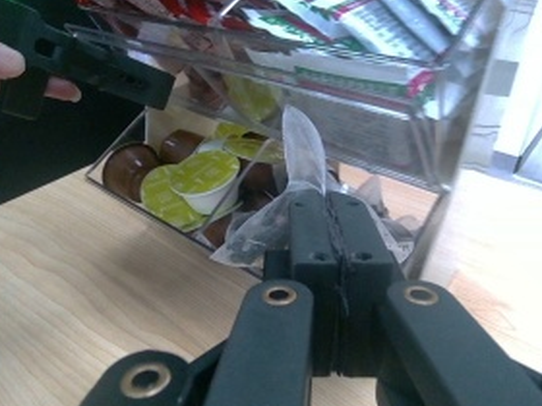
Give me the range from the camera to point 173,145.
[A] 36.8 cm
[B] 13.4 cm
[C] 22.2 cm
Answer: [A]
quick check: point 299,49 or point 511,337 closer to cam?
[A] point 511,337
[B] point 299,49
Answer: [B]
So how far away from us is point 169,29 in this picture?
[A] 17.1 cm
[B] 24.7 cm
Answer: [B]
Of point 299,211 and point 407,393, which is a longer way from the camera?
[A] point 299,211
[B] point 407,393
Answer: [A]
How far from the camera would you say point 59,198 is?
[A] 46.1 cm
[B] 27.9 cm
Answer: [A]
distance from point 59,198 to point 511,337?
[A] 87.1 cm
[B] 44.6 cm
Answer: [B]
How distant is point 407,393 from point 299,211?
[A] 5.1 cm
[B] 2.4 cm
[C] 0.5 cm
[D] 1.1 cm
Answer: [A]
